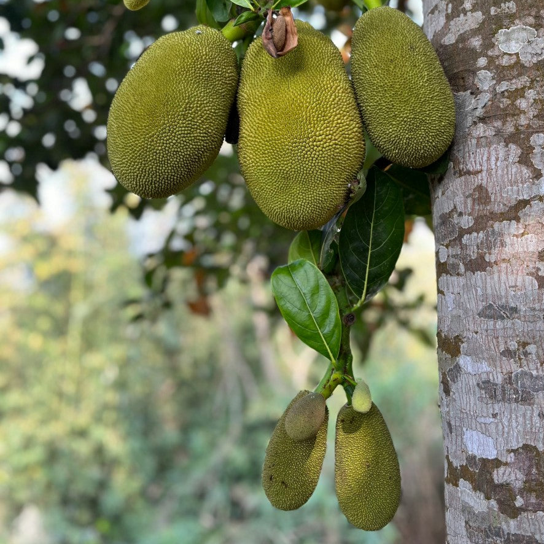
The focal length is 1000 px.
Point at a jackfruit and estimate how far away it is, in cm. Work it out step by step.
Position in the image: (298, 130)
Edges: (296, 21), (303, 228)
Size in the image = √((303 − 296)² + (228 − 21)²) = 207 px
Physical size ≈ 22.4 cm
Depth = focal length × physical size / size in the image = 1000 × 22.4 / 207 = 108.2 cm
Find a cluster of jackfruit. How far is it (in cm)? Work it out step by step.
Position in the image: (280, 112)
Edges: (107, 121), (452, 103)
Size in the image = √((452 − 107)² + (121 − 103)²) = 345 px
Physical size ≈ 37.7 cm
Depth = focal length × physical size / size in the image = 1000 × 37.7 / 345 = 109.3 cm
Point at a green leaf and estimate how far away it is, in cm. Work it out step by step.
Position in the image: (372, 235)
Edges: (358, 302), (384, 173)
Size in the image = √((384 − 358)² + (302 − 173)²) = 132 px
Physical size ≈ 16.0 cm
Depth = focal length × physical size / size in the image = 1000 × 16.0 / 132 = 121.2 cm
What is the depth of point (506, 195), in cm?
103.4
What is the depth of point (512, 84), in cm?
106.6
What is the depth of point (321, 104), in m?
1.074
